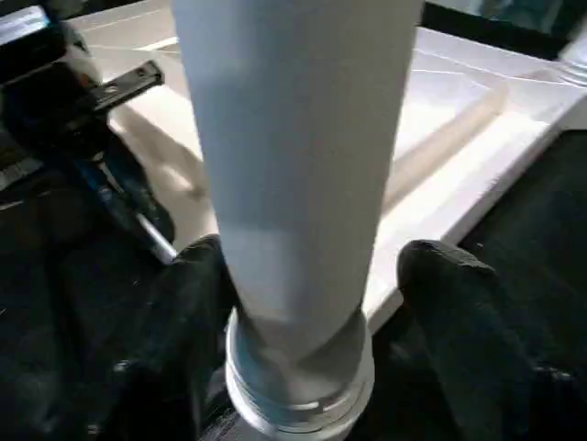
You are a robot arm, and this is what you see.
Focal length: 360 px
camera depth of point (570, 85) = 28.6 centimetres.
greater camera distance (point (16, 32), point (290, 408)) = Point (16, 32).
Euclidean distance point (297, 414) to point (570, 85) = 33.4 centimetres.
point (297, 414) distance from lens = 10.4 centimetres.
